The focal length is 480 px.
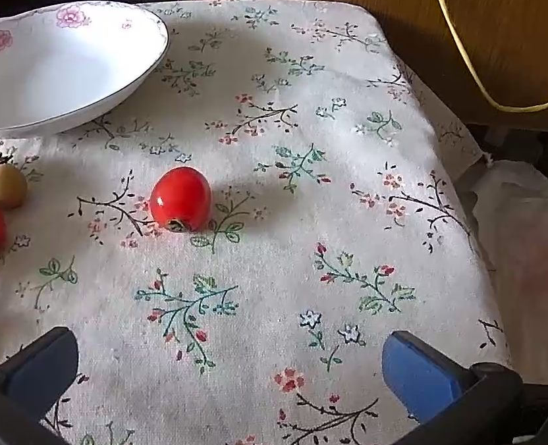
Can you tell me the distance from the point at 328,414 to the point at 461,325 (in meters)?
0.074

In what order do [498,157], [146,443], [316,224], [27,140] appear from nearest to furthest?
[146,443] < [316,224] < [27,140] < [498,157]

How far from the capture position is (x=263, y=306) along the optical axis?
21.7 cm

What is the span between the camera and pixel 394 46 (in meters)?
0.483

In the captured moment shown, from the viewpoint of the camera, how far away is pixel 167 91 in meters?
0.331

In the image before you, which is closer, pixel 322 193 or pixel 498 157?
pixel 322 193

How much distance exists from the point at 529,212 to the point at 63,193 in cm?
53.5

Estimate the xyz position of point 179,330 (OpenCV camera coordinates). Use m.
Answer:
(-0.040, 0.047, 0.206)

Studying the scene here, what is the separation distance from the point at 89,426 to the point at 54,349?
0.285 ft

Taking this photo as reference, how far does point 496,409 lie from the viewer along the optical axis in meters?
0.073

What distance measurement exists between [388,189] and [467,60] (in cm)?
25.3

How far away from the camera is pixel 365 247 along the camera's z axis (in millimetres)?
242

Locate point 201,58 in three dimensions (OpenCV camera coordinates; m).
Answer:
(-0.055, -0.128, 0.364)

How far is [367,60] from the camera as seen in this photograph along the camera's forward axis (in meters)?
0.360

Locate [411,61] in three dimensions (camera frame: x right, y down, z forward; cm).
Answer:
(15.1, -17.2, 49.6)

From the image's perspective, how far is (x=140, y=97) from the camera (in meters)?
0.327

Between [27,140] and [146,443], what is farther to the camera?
[27,140]

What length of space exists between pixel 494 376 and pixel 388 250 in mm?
158

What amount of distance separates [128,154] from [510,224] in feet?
1.583

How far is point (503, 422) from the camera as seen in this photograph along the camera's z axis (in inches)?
2.91

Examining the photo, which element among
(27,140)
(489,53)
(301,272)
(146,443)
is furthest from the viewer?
(489,53)

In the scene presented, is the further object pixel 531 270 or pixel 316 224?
pixel 531 270

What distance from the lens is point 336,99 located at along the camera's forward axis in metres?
0.322
